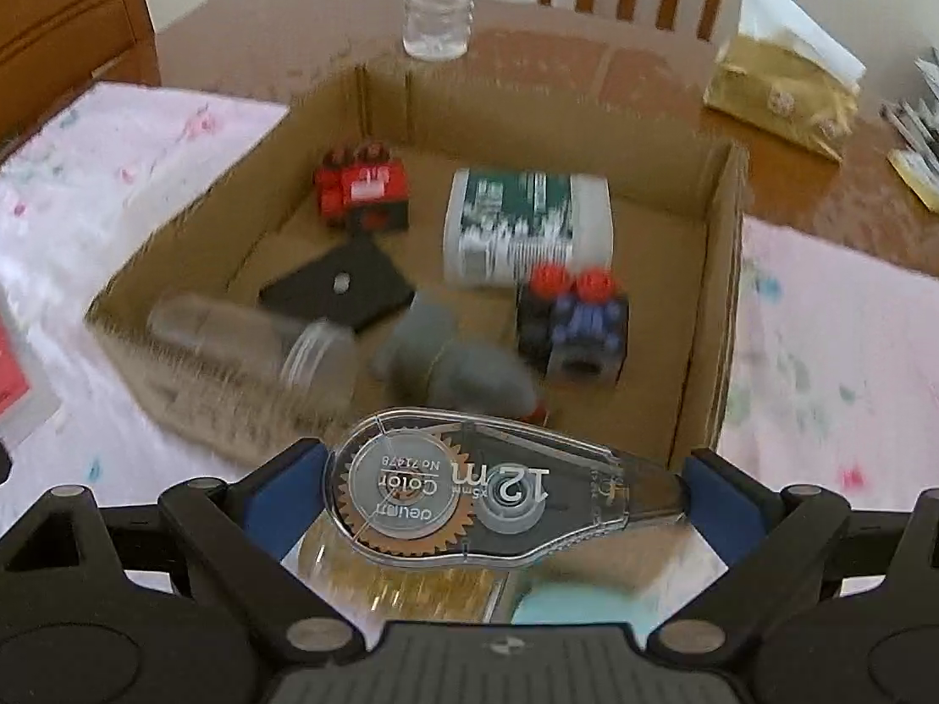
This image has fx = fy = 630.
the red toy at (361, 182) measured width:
2.1 inches
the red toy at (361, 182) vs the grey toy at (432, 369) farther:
The red toy
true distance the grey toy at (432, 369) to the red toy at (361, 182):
5.5 inches
